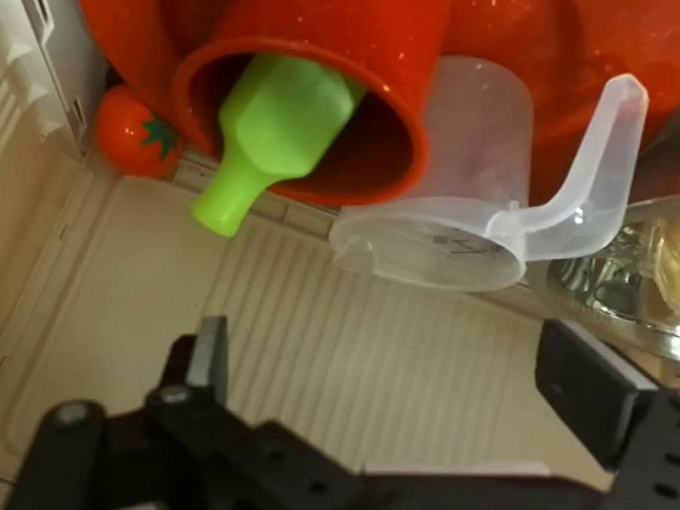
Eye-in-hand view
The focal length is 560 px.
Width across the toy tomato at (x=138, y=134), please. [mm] 59
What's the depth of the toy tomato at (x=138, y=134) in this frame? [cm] 34.1
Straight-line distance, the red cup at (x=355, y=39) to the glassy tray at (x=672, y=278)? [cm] 17.6
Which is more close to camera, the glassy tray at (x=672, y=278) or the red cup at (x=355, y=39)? red cup
